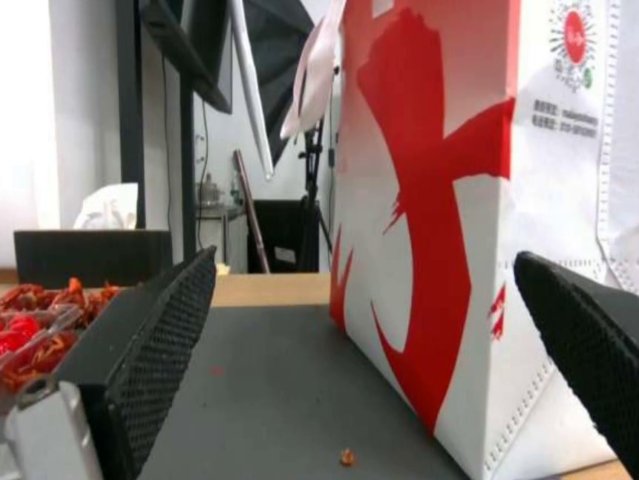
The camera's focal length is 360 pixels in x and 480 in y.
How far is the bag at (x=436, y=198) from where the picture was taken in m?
0.214

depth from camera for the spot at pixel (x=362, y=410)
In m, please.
0.282

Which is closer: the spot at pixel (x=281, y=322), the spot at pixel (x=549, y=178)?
spot at pixel (x=549, y=178)

